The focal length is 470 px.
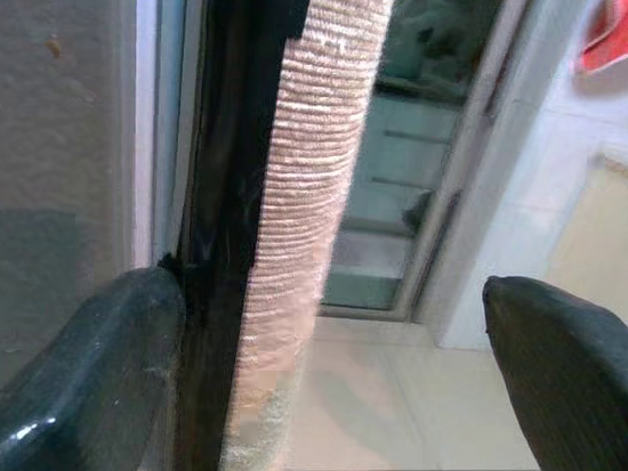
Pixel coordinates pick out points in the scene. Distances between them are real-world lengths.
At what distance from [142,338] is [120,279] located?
0.050 feet

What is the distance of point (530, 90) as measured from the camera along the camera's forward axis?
1.17 metres

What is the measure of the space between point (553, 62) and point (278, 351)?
1.24m

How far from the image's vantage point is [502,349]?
0.309 feet

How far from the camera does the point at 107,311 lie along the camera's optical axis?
0.235 feet

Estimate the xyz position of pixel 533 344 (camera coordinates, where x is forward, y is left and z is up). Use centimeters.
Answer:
(8.2, -3.9, -1.9)

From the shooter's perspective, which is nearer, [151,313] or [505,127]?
[151,313]

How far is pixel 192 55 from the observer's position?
80 mm

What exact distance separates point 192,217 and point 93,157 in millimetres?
26

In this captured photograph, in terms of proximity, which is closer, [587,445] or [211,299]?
[587,445]

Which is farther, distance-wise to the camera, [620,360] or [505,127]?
[505,127]

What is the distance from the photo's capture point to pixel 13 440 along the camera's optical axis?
0.05m

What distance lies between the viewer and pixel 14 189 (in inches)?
3.70

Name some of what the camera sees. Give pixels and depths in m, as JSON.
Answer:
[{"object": "beige ribbed cloth", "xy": [311, 219], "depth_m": 0.096}, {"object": "black seal", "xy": [216, 232], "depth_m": 0.081}]

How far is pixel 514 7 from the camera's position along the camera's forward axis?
113.8 cm

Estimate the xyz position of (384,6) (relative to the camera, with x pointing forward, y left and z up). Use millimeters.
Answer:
(87, -13, 43)

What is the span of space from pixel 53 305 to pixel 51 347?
0.04 m

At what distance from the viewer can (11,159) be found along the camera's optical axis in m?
0.09
